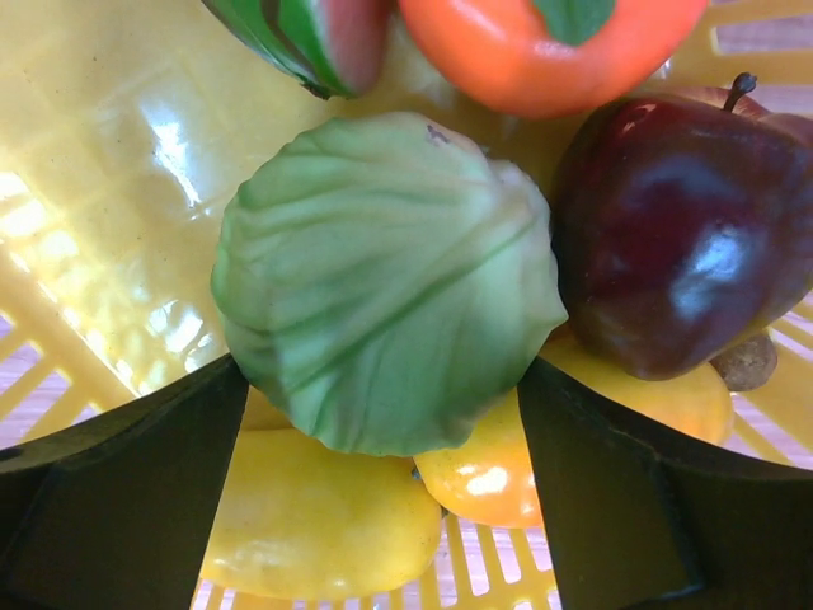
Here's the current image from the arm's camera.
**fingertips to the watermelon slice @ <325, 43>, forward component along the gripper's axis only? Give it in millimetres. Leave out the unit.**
43

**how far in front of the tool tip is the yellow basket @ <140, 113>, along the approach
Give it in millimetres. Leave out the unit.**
71

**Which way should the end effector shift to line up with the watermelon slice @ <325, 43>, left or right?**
left

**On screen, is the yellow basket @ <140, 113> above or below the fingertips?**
above

